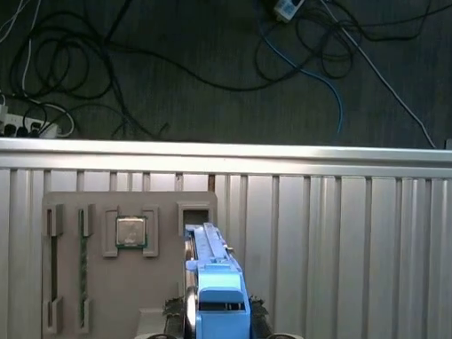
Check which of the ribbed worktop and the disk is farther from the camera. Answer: the ribbed worktop
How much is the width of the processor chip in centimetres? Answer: about 3.4cm
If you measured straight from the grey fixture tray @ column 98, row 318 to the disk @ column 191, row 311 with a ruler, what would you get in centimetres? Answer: about 32.5cm
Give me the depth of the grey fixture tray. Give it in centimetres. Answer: about 41.8cm
